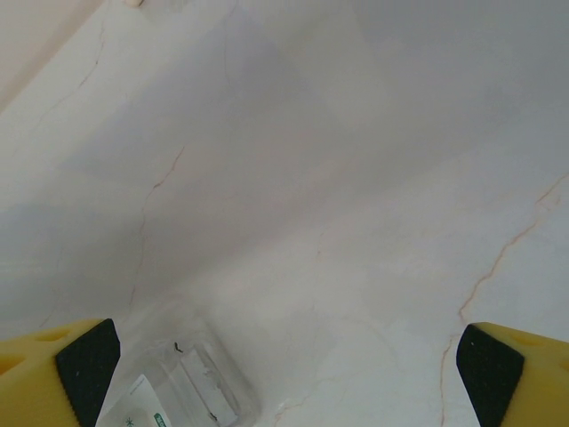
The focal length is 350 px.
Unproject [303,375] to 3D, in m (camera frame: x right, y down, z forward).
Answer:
(0.014, 0.109, 0.234)

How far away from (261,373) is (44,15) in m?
0.422

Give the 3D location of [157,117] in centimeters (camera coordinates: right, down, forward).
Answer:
(-11.5, -8.8, 31.9)

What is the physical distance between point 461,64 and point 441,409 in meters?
0.202

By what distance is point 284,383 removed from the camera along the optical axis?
0.785 feet

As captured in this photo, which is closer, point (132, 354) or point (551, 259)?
point (551, 259)

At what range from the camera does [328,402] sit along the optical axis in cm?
22.4

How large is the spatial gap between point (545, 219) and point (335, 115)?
138mm

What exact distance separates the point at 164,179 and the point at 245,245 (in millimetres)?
103

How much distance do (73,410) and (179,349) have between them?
0.218 m

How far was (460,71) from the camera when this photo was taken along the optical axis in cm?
21.0

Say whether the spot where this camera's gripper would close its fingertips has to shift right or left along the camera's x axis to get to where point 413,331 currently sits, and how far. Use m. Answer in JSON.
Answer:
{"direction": "right", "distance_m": 0.077}

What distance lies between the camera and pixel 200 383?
26.9 cm

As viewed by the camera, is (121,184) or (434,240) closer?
(434,240)

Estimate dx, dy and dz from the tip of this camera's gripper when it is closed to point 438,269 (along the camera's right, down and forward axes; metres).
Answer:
(0.090, -0.001, 0.110)

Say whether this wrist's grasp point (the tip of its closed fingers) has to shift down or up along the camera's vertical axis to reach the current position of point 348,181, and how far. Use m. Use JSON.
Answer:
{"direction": "up", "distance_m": 0.055}

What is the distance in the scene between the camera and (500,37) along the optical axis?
0.202 meters

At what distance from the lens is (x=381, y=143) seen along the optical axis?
0.226 metres

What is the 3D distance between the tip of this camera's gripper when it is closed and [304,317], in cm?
14.9

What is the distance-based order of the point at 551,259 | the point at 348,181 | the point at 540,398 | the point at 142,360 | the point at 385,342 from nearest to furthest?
1. the point at 540,398
2. the point at 551,259
3. the point at 385,342
4. the point at 348,181
5. the point at 142,360

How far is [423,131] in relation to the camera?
216mm

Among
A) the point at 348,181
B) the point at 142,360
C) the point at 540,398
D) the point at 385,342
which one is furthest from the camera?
the point at 142,360

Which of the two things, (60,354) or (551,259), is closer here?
(60,354)

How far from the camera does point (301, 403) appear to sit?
9.14 inches

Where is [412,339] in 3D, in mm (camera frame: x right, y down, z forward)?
(77, 75, 206)

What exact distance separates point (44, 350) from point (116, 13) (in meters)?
0.394

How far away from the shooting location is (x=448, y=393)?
195 millimetres
